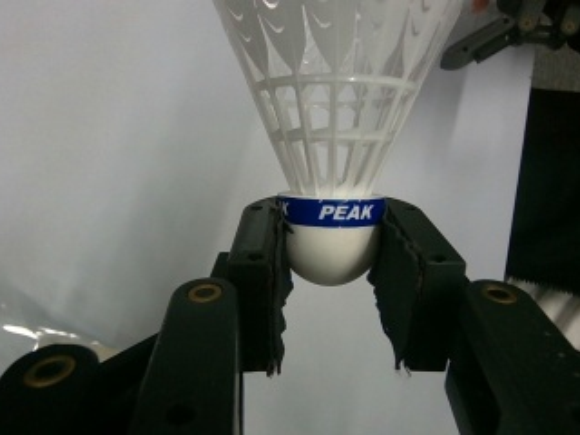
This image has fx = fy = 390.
Query: Camera-to-point at [35, 38] range?
a) 32.6 centimetres
b) 48.5 centimetres
Result: a)
Query: Is the point at [419, 294] or the point at [372, 390] the nearer one?
a) the point at [372, 390]
b) the point at [419, 294]
Result: b)
Query: Using depth, how far is the point at [231, 196] from the point at [35, 38]?
a) 21.5 centimetres
b) 10.1 centimetres
c) 4.8 centimetres
Result: a)
Query: How far does the camera sit from the point at [231, 196]?
a) 52.7 centimetres
b) 9.8 centimetres
c) 17.2 centimetres
d) 30.1 centimetres
Result: d)
